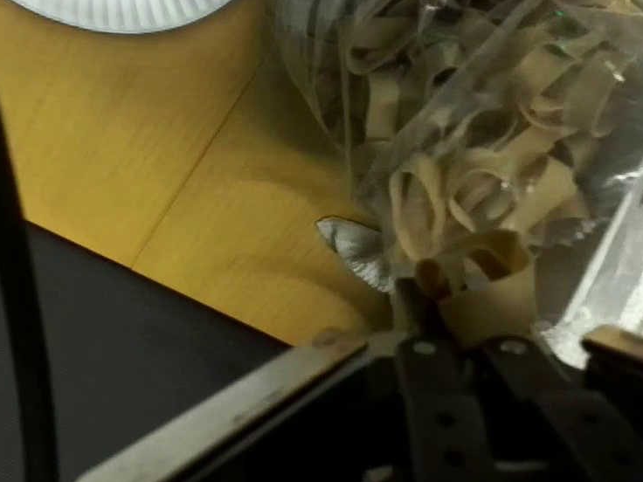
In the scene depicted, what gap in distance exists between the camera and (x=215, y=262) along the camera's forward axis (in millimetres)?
515

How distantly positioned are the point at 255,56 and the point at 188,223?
5.76 inches

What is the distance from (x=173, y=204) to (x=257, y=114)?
0.330ft

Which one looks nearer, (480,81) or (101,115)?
(480,81)

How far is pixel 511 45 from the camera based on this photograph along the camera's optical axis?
242mm

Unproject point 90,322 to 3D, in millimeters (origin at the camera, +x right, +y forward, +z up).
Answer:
(-192, 533, -68)

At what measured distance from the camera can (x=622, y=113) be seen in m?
0.25

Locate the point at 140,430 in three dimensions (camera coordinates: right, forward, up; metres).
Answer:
(-0.155, 0.548, -0.162)

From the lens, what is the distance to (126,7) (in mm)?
385

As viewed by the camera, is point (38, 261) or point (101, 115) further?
point (38, 261)

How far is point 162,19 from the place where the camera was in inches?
15.18

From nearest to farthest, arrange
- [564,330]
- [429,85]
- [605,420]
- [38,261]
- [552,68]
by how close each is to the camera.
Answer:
[605,420] → [552,68] → [429,85] → [564,330] → [38,261]

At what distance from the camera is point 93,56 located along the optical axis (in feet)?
1.36

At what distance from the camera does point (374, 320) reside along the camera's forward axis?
0.55 metres

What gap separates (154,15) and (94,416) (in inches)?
13.47

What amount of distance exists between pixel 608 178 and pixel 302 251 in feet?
0.90

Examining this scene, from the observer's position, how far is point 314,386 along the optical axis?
0.11 m

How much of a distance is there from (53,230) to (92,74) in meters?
0.14

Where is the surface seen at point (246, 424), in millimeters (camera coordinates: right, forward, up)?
(-12, 101, -29)

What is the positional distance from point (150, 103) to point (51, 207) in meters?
0.12

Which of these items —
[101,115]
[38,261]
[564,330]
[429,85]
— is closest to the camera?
[429,85]

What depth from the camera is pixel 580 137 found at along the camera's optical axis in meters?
0.25

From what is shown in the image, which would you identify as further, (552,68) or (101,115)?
(101,115)
